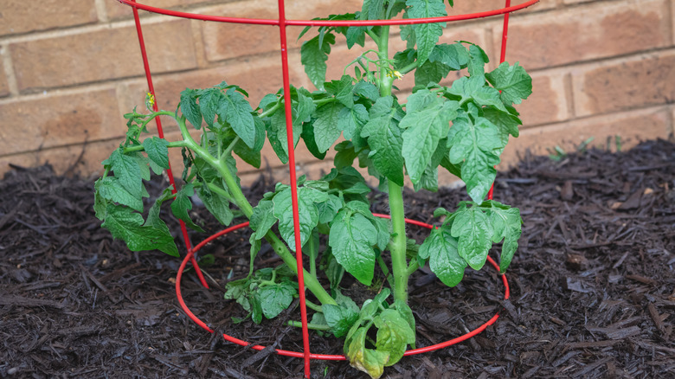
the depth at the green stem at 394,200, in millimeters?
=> 789 millimeters, roughly.
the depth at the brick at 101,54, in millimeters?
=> 1063 millimeters, roughly.
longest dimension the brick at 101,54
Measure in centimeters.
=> That's around 20.9 centimeters.
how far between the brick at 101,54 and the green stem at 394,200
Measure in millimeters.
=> About 458 millimeters apart.
